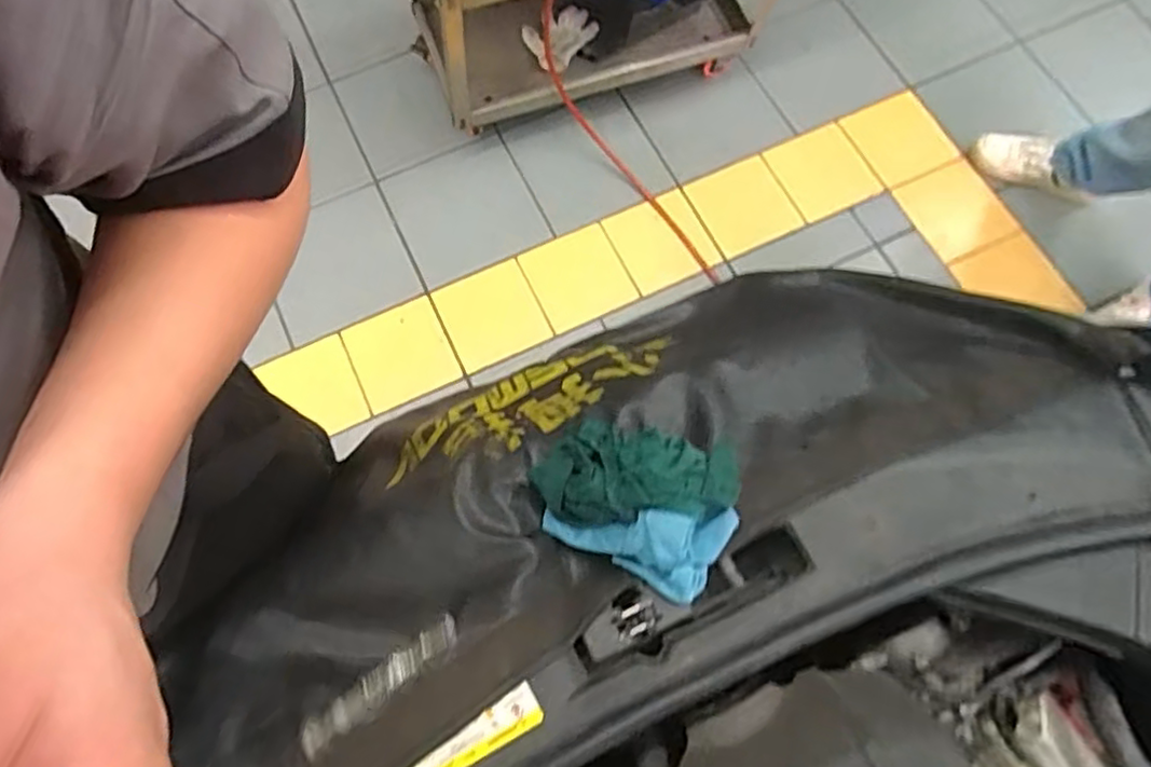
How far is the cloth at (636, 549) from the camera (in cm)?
58.7
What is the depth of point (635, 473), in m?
0.576
